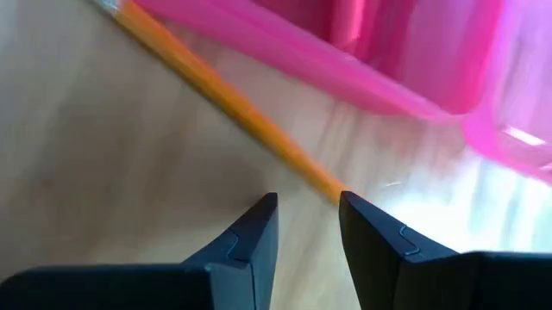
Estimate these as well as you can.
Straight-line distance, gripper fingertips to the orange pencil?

approx. 8.7 cm

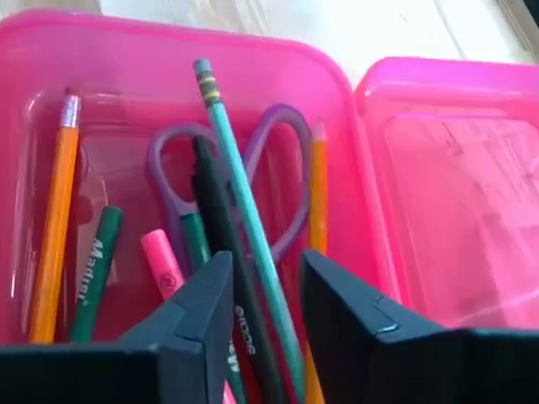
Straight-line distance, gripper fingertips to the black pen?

approx. 4.4 cm

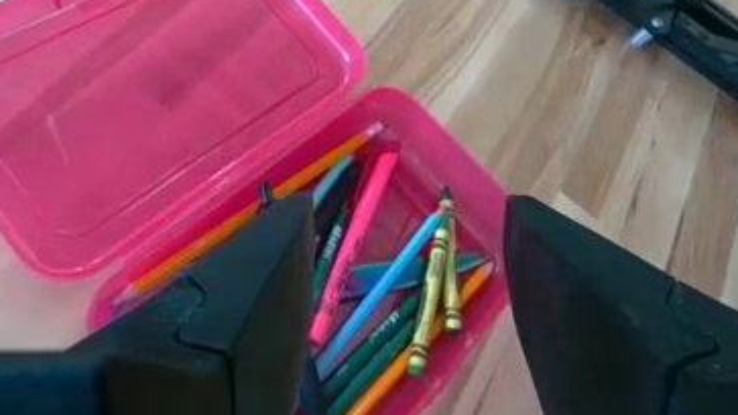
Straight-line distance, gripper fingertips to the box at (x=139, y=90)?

approx. 30.4 cm

